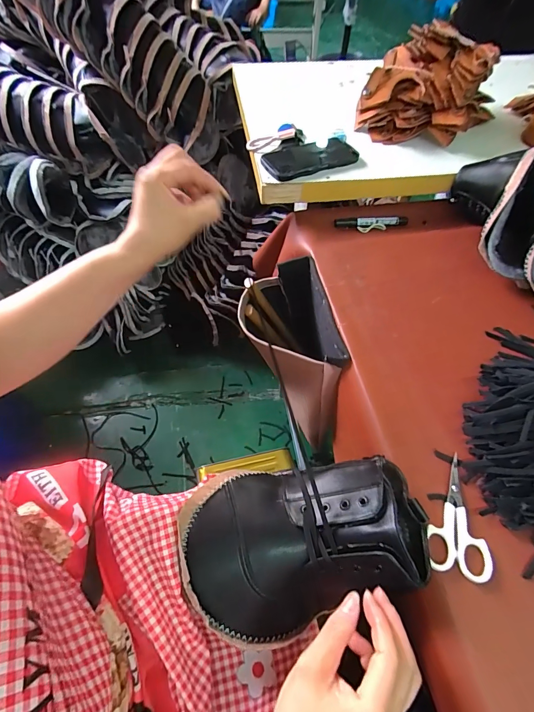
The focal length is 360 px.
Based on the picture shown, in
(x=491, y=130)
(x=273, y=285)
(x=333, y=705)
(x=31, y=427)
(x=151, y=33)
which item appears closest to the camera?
(x=333, y=705)

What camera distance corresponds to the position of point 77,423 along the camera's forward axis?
1.255 m

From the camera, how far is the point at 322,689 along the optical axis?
0.823 feet

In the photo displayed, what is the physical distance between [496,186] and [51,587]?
761 mm

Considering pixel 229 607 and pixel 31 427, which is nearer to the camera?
pixel 229 607

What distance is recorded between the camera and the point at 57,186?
1.055m

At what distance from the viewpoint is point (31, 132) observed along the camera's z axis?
3.039 ft

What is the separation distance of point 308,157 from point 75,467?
62.9 centimetres

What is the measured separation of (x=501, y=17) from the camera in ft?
3.489

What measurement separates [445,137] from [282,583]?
788 mm

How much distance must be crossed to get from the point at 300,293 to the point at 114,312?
68.2 centimetres

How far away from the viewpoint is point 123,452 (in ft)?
3.580

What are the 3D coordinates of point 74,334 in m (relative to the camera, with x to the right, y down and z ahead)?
(-0.204, -0.023, 0.380)

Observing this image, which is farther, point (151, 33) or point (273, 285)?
point (151, 33)

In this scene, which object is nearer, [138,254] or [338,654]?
[338,654]

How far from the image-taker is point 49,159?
952mm

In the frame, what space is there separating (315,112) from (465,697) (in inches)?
50.48

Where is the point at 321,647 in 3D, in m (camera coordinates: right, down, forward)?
(0.040, 0.217, 0.267)

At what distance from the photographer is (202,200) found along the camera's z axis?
34.6 cm

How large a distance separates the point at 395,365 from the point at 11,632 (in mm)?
434

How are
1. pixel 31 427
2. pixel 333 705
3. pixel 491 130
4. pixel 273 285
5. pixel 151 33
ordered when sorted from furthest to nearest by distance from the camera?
pixel 31 427, pixel 151 33, pixel 491 130, pixel 273 285, pixel 333 705

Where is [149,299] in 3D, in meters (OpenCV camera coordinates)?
(-0.404, -0.195, 1.233)

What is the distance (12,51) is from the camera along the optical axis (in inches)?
38.56
